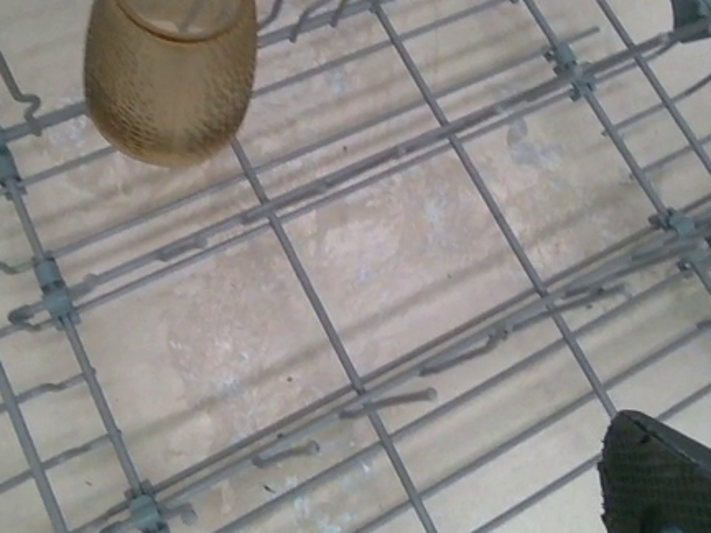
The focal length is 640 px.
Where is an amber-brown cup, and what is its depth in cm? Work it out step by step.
Pixel: (170, 43)
Endpoints: (88, 34), (255, 53)
Size in the image = √((255 - 88)² + (53 - 34)²) = 168 px
True size ≈ 6.3 cm
Depth = focal length · true size / size in the image = 640 · 6.3 / 168 = 24.0 cm
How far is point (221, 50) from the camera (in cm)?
23.2
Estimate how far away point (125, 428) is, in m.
0.313
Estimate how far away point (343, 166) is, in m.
0.370
